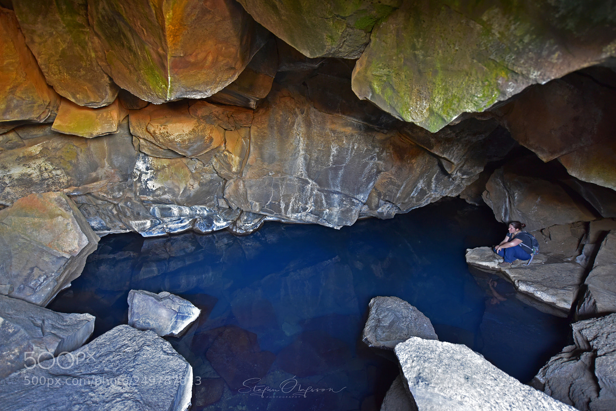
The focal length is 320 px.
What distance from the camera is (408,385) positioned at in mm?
3123

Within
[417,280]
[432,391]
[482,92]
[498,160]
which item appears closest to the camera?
[482,92]

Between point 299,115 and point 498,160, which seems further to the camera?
point 498,160

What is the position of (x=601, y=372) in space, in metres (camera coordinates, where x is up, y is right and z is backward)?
(-1.75, 3.08, -3.35)

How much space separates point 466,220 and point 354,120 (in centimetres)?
471

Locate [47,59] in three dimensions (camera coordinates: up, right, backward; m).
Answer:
(1.84, -3.27, -4.02)

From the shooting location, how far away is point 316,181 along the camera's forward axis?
241 inches

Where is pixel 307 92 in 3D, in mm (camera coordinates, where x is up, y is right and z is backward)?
(1829, -9, -5152)

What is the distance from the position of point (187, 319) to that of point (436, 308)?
397 cm

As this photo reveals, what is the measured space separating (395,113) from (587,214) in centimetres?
490

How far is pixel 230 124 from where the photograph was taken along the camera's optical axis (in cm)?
554

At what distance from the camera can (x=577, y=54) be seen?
2.11 metres

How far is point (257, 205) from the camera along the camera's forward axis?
6.41 metres

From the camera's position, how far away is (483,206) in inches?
347

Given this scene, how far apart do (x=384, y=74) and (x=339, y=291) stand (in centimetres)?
398

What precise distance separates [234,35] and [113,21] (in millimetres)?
1383

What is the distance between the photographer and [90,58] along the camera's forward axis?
4.10 metres

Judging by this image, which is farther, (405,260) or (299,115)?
(405,260)

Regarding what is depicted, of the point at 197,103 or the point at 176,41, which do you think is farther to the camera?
the point at 197,103

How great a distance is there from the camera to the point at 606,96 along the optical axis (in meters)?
3.49

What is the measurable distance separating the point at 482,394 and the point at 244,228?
517 centimetres

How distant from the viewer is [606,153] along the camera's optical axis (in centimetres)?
363

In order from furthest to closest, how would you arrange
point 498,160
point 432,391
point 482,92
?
point 498,160
point 432,391
point 482,92
